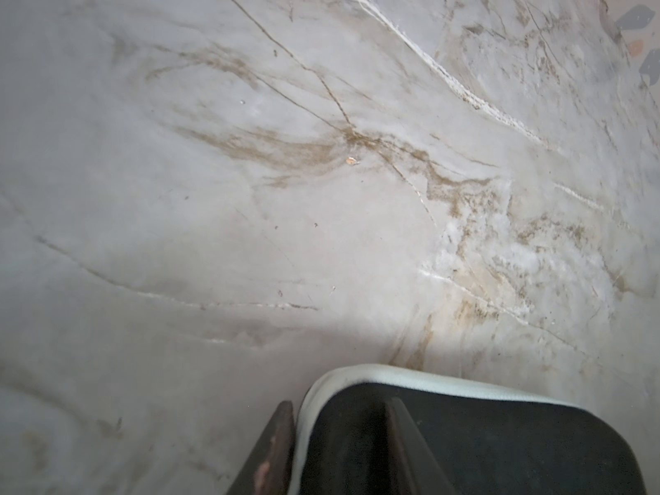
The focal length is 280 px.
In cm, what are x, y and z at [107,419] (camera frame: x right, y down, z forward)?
(-7.2, 5.3, 9.2)

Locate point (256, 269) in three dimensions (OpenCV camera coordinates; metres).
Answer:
(-0.031, 0.009, 0.120)

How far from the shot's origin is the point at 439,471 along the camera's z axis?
0.061 metres

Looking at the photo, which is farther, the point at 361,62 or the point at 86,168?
the point at 361,62

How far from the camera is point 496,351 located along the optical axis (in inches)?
6.17

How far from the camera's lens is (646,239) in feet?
0.838

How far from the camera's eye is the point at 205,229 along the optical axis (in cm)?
11.7

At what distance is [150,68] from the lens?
12.5 centimetres

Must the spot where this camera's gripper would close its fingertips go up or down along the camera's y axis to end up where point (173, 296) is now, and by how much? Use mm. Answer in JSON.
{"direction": "up", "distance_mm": 36}

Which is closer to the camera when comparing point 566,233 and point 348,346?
point 348,346

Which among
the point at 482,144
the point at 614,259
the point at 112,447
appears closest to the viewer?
the point at 112,447

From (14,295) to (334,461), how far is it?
112 millimetres

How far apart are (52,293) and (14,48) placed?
0.086 meters

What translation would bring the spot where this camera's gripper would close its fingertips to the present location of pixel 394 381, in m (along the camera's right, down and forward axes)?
(0.022, -0.001, 0.020)

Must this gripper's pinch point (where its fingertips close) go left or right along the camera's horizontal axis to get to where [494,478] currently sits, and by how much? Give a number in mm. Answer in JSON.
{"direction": "right", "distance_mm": 63}

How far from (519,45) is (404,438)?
1.045ft

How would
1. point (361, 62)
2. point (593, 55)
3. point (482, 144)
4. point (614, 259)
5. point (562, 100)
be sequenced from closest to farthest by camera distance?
point (361, 62), point (482, 144), point (614, 259), point (562, 100), point (593, 55)

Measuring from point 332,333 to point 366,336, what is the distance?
0.057ft

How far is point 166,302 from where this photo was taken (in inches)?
4.17

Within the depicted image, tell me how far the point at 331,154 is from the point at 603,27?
0.437m

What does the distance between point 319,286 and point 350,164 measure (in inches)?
2.55

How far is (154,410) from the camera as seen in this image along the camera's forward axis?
0.318ft

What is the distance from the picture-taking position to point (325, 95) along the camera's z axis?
6.11 inches

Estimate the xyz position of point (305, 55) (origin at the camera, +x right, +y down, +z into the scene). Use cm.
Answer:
(-1.3, -9.8, 15.7)

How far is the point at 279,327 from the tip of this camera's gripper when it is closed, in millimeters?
42

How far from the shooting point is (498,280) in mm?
171

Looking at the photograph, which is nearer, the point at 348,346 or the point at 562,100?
the point at 348,346
